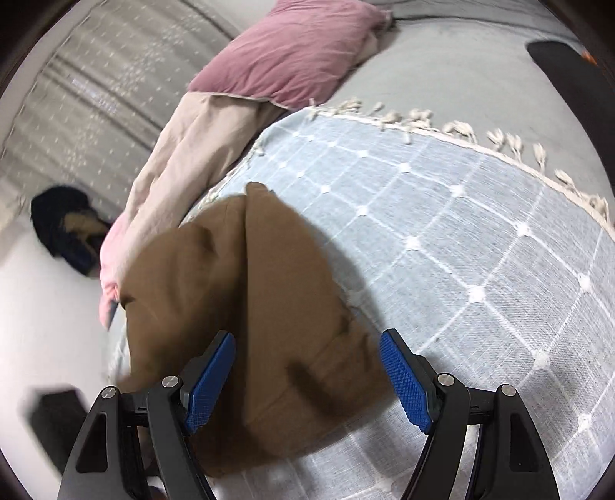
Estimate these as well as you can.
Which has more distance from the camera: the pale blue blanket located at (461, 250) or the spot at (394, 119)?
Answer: spot at (394, 119)
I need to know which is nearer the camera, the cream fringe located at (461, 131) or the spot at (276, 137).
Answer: cream fringe located at (461, 131)
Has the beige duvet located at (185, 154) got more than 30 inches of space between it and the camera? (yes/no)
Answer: no
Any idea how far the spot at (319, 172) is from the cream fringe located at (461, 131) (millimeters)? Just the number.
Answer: 203
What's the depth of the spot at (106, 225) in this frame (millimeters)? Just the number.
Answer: 1572
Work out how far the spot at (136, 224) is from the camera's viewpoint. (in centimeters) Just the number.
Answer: 65.3
